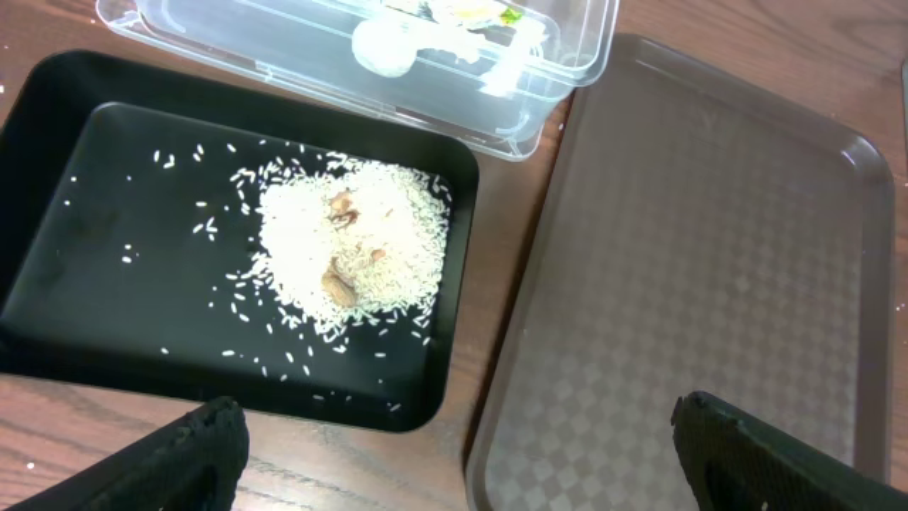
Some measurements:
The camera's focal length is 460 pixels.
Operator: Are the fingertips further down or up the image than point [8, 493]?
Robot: up
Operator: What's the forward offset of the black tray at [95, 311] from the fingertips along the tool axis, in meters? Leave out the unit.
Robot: 0.162
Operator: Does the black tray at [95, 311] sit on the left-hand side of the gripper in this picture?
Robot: yes
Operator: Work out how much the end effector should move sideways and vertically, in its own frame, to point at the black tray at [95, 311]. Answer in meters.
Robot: left by 0.218 and down by 0.079
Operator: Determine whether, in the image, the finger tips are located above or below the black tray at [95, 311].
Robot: below
